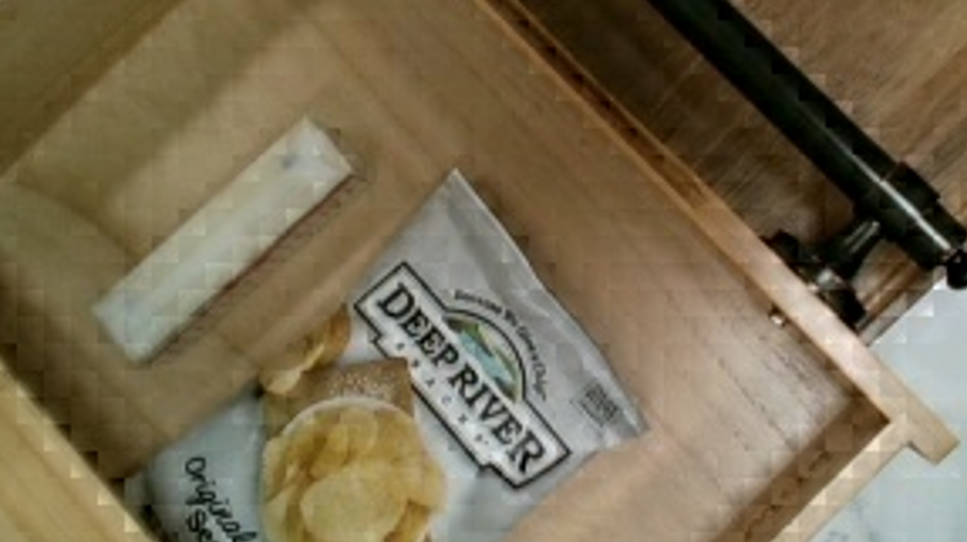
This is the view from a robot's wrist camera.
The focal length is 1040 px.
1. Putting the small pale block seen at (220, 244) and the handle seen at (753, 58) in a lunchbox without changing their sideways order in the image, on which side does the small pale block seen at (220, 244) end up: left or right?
left
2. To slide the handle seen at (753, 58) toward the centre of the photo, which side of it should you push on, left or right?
right
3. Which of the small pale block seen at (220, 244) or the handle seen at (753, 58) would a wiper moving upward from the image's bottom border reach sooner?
the small pale block
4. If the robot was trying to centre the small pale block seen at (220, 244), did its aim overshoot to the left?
no
